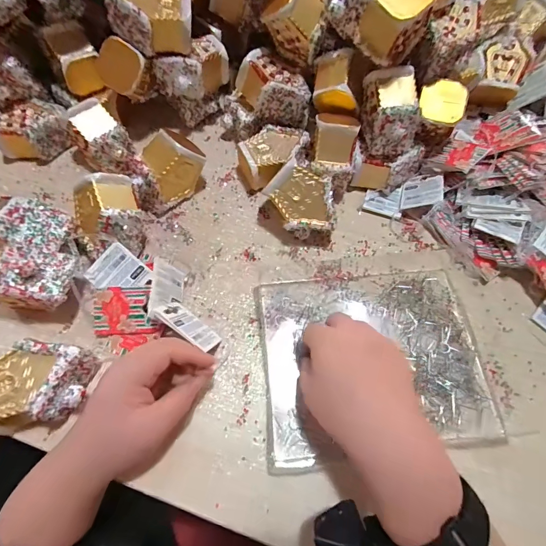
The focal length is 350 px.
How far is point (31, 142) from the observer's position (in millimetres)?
398

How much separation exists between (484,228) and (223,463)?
34.3cm

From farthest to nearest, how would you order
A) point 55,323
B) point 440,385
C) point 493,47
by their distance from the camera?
1. point 493,47
2. point 55,323
3. point 440,385

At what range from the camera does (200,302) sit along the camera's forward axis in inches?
14.05

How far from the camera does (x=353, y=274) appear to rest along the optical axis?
37.7 centimetres

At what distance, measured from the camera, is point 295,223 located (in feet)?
1.183

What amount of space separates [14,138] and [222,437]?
0.389 metres

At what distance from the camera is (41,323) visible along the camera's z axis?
35.6 centimetres

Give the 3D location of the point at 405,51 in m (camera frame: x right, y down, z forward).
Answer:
(0.135, -0.226, 0.349)

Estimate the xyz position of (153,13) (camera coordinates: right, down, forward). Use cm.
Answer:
(-12.2, -26.5, 35.0)

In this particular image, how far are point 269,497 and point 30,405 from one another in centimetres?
19.8

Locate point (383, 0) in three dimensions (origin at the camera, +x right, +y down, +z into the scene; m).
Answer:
(0.096, -0.236, 0.296)

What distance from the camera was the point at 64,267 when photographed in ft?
1.047

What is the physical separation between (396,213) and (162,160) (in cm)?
26.4

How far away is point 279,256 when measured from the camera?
38.4 cm

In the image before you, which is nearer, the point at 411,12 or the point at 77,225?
the point at 411,12

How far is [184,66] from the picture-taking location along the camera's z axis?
390 millimetres

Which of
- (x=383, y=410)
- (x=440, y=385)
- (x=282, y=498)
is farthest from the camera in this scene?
(x=440, y=385)

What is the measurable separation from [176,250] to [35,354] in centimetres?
15.6

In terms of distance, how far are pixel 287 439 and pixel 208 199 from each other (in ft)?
0.880

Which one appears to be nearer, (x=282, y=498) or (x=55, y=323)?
(x=282, y=498)

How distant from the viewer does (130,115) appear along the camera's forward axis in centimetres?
48.7

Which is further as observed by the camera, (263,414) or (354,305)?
(354,305)
